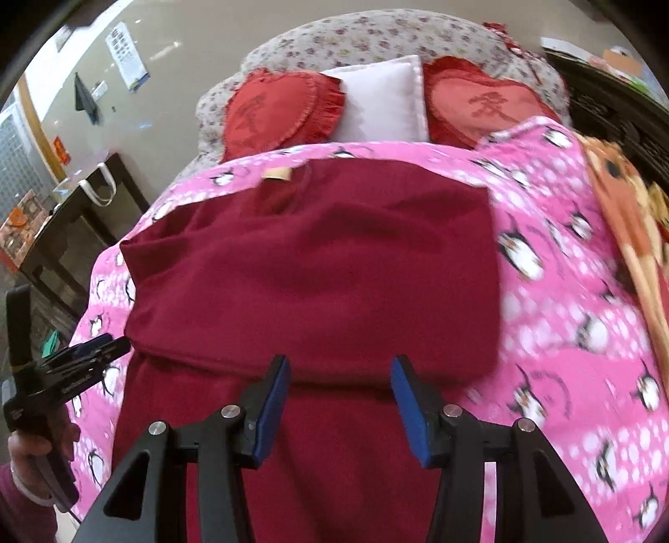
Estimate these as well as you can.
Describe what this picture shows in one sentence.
A dark red garment lies spread on a bed with a pink penguin-print cover, with red and white pillows behind it and black gripper jaws with blue pads in the foreground.
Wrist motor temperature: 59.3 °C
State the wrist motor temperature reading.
The wrist motor temperature is 59.3 °C.
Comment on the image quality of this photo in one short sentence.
The image is fairly bright but somewhat soft, with wide-angle distortion.
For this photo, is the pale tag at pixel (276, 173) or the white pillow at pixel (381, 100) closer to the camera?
pale tag
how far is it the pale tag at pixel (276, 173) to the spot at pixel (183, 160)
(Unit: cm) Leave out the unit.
140.3
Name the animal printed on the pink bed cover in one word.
Penguin
